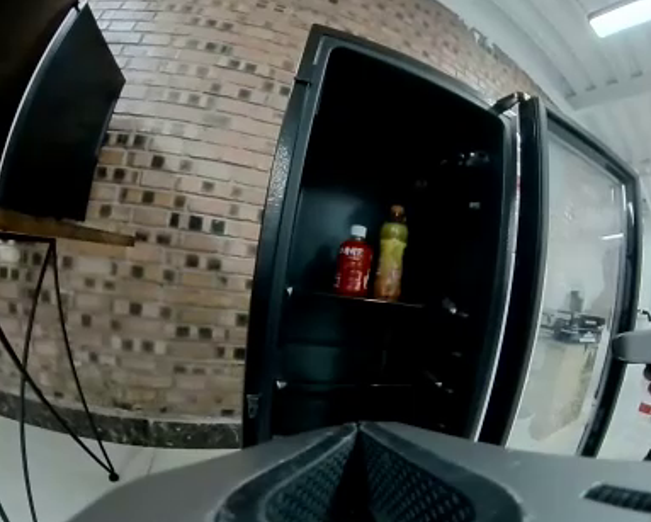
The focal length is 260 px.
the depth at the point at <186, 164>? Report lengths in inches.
32.4 in

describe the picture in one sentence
A wrist camera view of an open black fridge with two drink bottles on a shelf, against a tan brick-patterned wall with a dark screen on a stand to the left.

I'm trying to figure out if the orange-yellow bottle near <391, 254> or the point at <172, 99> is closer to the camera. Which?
The orange-yellow bottle near <391, 254>

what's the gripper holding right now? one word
Nothing

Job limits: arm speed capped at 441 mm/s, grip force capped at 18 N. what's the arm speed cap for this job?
441 mm/s

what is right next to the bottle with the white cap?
A bottle with yellowish contents and an orange-brown cap stands to its right.

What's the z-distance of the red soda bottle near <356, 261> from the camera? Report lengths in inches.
19.7 in

